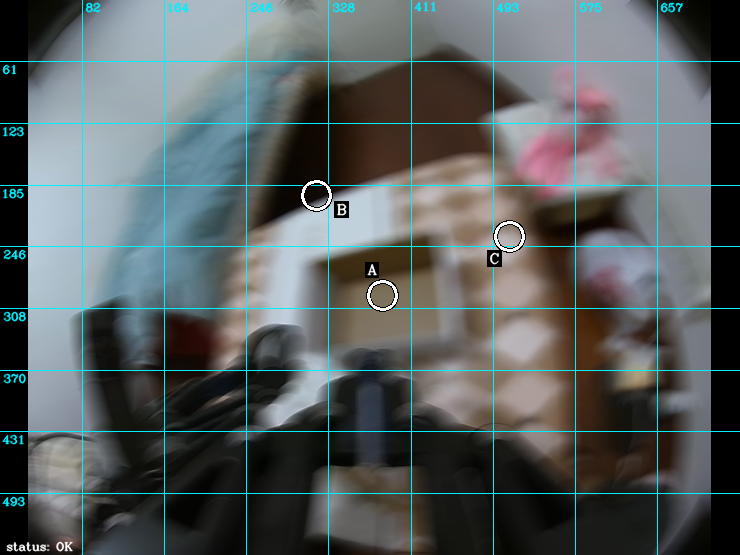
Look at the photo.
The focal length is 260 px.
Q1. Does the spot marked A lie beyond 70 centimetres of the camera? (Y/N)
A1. N.

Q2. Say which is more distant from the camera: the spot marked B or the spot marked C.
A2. The spot marked B.

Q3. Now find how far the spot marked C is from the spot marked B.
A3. 113.5 centimetres.

